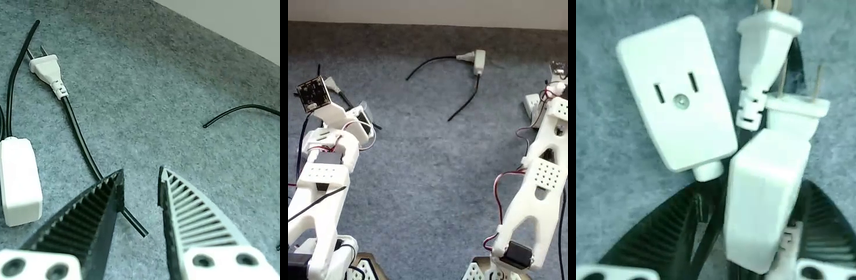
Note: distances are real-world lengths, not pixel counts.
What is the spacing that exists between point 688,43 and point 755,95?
2.8cm

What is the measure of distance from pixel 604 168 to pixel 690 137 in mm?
48

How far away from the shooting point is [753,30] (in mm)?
87

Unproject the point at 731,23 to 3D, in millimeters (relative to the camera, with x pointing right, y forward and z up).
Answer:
(6, 100, 44)

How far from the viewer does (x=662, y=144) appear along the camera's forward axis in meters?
0.092

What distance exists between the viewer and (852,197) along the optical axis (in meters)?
0.116

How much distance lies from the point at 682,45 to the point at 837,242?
79mm

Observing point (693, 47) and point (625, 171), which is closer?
point (693, 47)

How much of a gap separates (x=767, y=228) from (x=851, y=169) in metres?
0.053

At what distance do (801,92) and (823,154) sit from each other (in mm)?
29

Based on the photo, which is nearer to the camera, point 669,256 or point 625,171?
point 669,256

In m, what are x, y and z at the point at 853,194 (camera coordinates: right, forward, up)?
(0.062, 0.116, -0.024)

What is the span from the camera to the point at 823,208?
3.72 inches

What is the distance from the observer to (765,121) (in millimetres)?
109

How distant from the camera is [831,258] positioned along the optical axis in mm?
76

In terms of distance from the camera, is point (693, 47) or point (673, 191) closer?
point (693, 47)

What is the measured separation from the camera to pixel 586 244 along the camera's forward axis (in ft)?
0.407

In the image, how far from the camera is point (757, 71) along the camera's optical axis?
88 mm

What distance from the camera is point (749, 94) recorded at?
0.090m

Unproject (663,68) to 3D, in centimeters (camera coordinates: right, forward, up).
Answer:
(-1.7, 8.6, 2.3)
